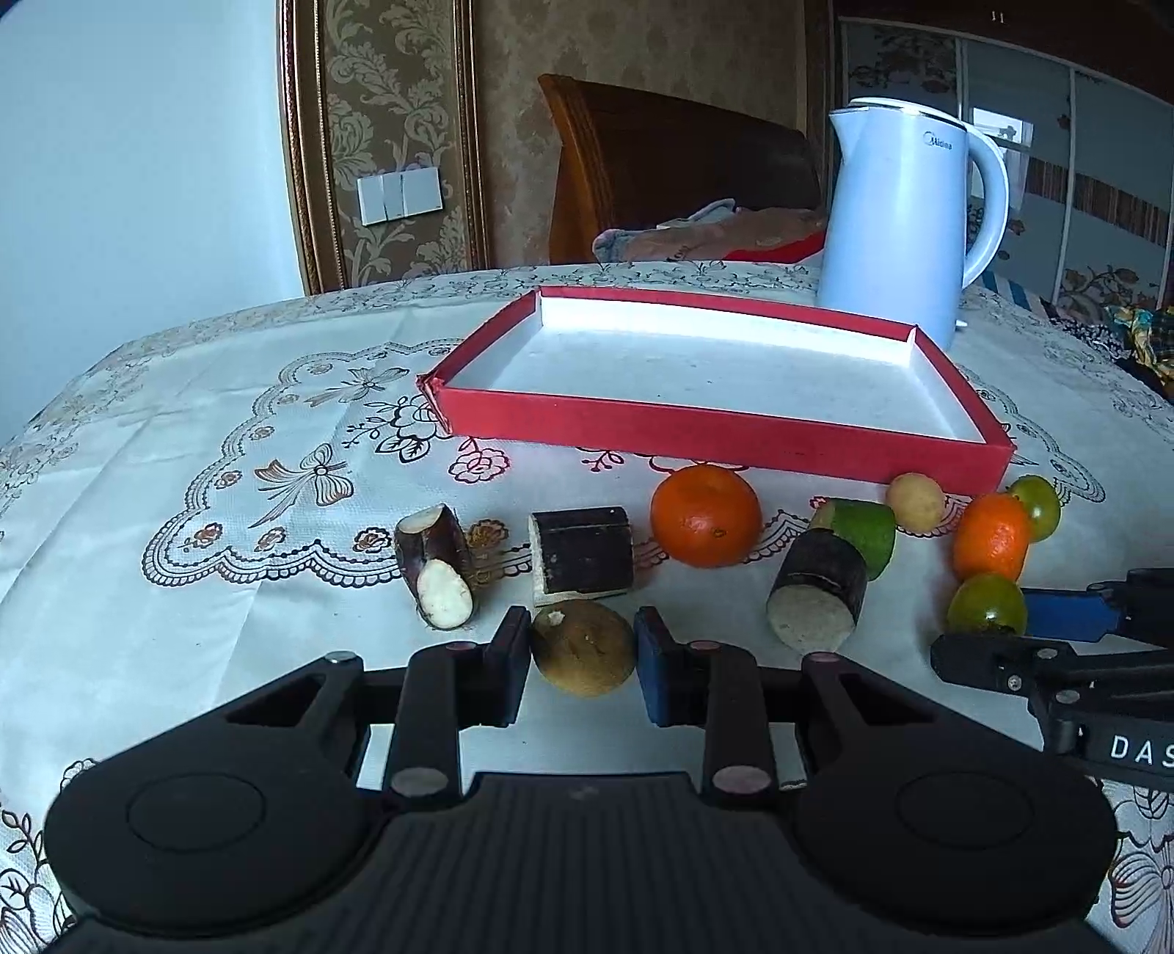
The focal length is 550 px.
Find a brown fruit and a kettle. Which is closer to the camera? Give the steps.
Brown fruit: pixel (584, 646), depth ≈ 13.6 cm
Kettle: pixel (906, 212), depth ≈ 37.9 cm
Depths: 13.6 < 37.9
Closer: brown fruit
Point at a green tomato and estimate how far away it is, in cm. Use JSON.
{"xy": [985, 605], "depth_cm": 15.1}
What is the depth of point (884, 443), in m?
0.241
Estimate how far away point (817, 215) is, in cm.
175.1
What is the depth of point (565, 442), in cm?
28.8
